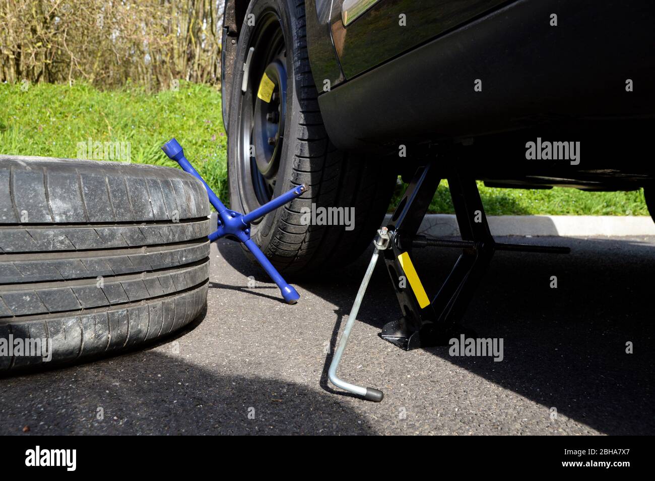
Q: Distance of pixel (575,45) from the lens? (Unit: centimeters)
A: approximately 75.4 centimeters
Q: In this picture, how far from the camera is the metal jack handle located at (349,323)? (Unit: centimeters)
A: approximately 96.4 centimeters
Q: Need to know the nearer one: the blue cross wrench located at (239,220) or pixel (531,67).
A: pixel (531,67)
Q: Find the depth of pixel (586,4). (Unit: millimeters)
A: approximately 731 millimeters
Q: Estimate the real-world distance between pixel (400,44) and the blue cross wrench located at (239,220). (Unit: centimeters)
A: approximately 50.3 centimeters
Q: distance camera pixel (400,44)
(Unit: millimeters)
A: approximately 939 millimeters
